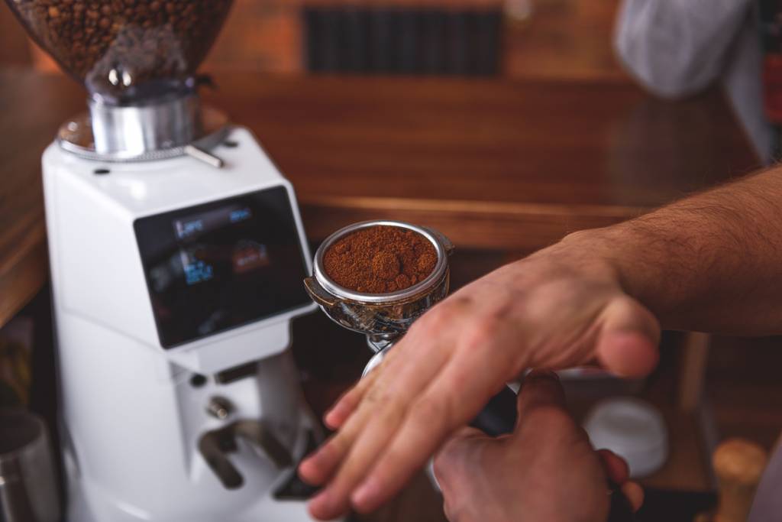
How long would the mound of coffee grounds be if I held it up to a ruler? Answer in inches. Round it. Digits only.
2
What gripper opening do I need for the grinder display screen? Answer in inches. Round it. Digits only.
4
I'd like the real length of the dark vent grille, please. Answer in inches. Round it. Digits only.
17
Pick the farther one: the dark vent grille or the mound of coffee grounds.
dark vent grille
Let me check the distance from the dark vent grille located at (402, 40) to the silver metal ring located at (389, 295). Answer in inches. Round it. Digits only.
87
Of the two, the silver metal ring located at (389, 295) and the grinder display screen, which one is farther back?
grinder display screen
